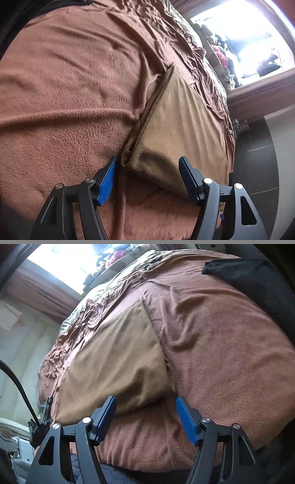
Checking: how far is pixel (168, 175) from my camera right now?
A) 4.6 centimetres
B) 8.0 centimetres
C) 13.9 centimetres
C
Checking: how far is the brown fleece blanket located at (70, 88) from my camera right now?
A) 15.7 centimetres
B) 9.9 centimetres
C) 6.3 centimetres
B
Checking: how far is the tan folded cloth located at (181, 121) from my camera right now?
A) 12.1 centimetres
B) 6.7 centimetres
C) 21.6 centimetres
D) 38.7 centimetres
C
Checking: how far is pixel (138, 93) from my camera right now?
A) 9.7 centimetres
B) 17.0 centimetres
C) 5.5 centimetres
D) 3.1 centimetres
B
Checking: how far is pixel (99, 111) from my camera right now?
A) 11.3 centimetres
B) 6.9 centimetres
A
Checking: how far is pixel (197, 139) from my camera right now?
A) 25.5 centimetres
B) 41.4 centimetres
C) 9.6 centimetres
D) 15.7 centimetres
A
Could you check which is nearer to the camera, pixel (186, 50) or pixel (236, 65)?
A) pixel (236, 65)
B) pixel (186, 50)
B
